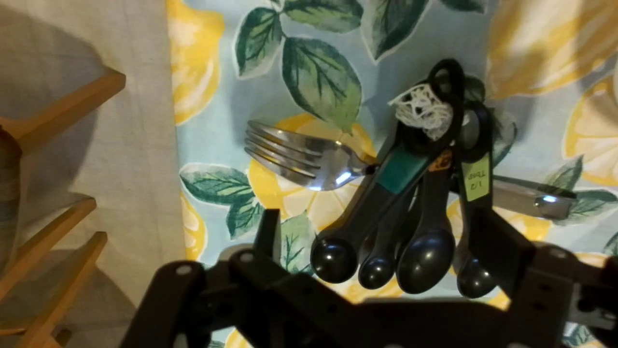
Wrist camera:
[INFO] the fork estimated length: 3 inches.
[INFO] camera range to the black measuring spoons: 8 inches.
